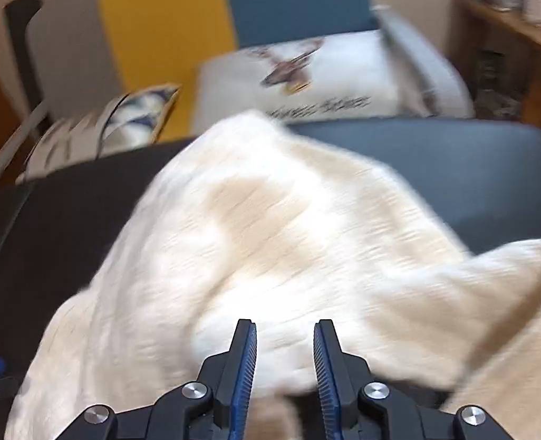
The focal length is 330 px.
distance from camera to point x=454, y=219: 27 cm
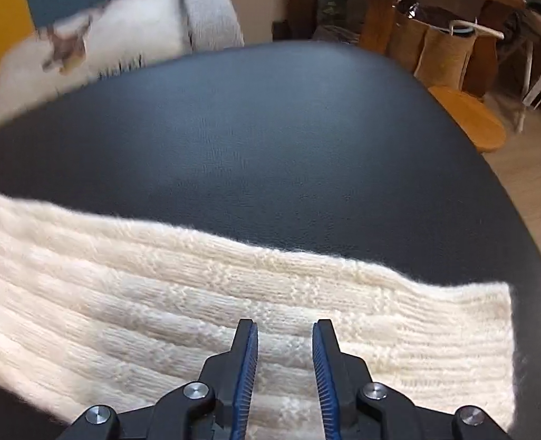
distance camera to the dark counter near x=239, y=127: 22 cm
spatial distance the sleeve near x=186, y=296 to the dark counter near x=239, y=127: 13 cm
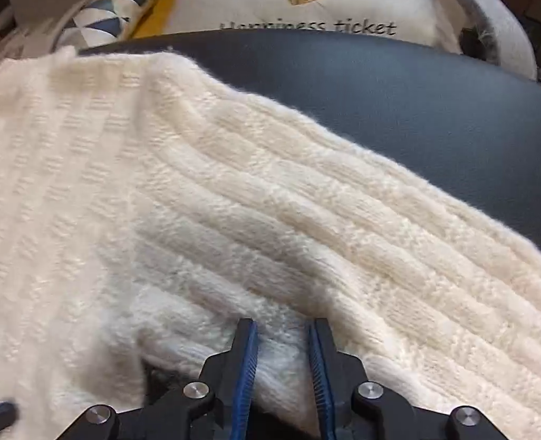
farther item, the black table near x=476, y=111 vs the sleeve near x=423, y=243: The black table
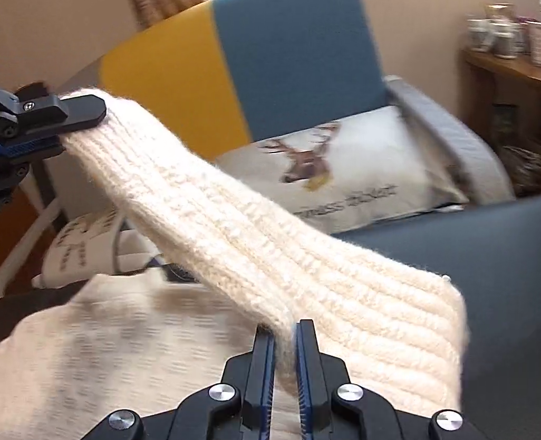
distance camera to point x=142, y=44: 77 cm
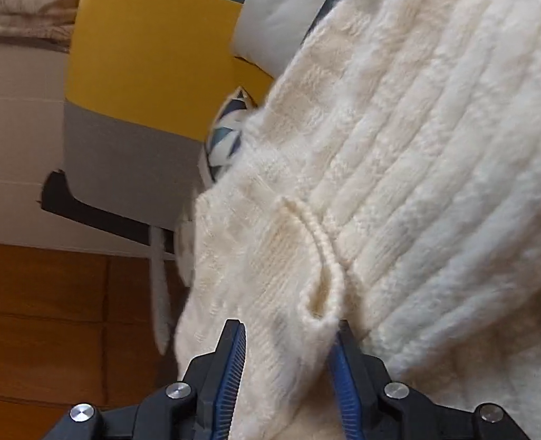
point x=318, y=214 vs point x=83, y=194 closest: Point x=318, y=214
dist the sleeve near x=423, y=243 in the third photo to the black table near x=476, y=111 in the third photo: 13 cm
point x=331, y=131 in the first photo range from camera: 39 cm
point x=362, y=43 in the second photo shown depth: 67 cm
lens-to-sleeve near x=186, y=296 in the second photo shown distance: 15 cm
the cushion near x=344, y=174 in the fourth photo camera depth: 62 cm
